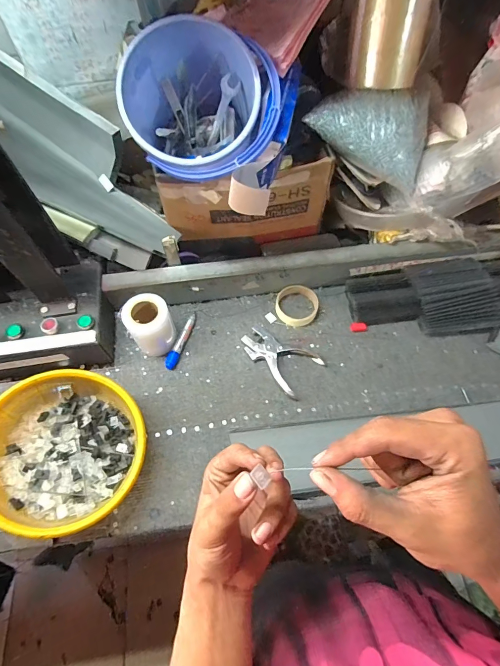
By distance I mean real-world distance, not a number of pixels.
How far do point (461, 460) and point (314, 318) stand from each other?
1.764 feet

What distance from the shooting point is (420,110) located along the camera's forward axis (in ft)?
2.043

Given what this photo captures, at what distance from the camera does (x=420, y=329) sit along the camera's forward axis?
72.2cm

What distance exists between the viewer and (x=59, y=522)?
53.6cm

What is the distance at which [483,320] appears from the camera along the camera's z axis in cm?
71.5

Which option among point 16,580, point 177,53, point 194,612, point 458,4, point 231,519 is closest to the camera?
point 231,519

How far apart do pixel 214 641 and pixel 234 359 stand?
17.67 inches

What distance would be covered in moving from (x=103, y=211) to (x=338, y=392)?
549 millimetres

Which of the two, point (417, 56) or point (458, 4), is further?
point (458, 4)

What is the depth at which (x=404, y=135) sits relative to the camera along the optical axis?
2.015ft

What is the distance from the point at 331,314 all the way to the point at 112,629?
4.342 ft

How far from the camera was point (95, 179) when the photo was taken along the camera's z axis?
0.661 m

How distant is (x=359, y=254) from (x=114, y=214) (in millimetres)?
479

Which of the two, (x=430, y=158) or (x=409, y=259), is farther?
(x=409, y=259)

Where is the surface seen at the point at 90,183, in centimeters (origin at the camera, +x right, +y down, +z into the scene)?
(-28.8, -27.0, 65.4)

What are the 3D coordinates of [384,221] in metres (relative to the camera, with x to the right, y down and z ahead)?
(0.273, -0.226, 0.732)

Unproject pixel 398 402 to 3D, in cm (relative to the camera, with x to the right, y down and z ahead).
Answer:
(27.2, 12.8, 66.3)

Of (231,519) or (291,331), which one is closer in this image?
(231,519)

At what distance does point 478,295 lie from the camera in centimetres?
72.7

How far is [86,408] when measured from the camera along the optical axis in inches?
24.01

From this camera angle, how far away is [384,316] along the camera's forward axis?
71.1 centimetres

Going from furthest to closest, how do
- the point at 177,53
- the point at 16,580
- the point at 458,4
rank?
the point at 16,580
the point at 458,4
the point at 177,53

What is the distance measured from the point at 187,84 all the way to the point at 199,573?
673mm
